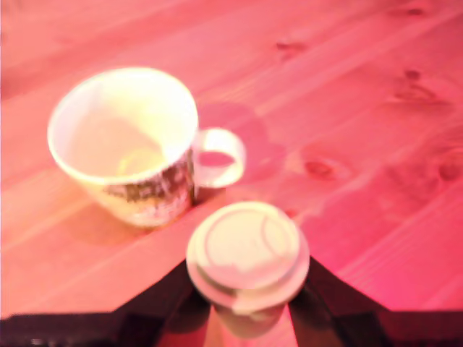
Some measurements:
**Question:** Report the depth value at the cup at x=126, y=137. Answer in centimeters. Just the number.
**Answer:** 24.3

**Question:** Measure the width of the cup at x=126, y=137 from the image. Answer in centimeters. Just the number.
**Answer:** 10.0

